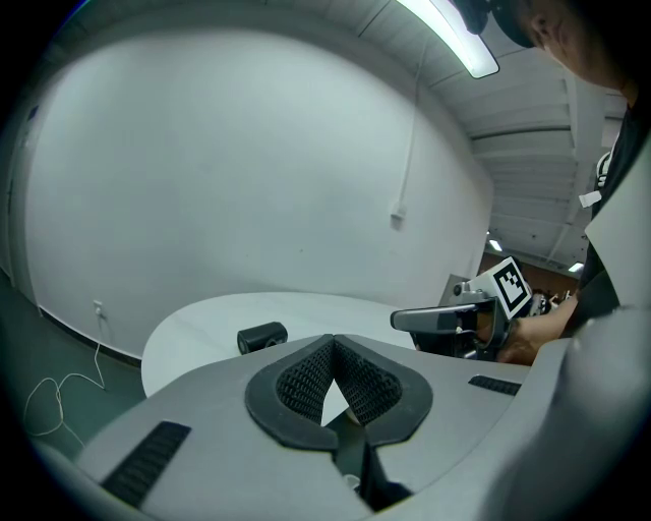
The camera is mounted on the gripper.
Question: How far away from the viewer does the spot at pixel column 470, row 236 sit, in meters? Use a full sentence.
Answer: Relative to the camera, the spot at pixel column 470, row 236 sits at a depth of 1.368m.

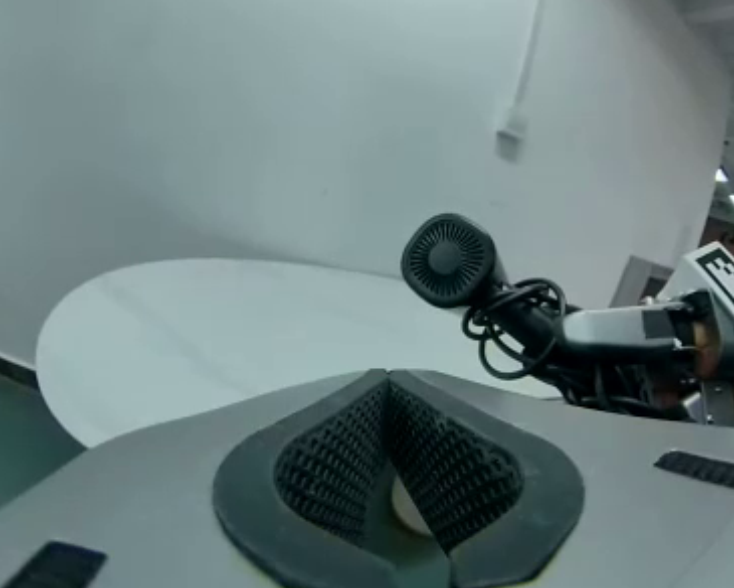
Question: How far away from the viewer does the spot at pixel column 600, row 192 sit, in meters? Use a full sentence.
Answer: Relative to the camera, the spot at pixel column 600, row 192 sits at a depth of 1.035m.

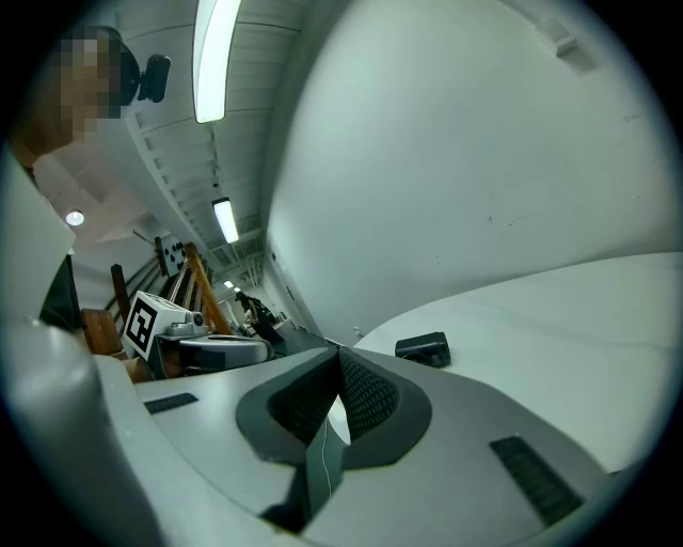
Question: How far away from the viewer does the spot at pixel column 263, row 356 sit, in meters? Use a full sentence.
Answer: Relative to the camera, the spot at pixel column 263, row 356 sits at a depth of 0.171m.

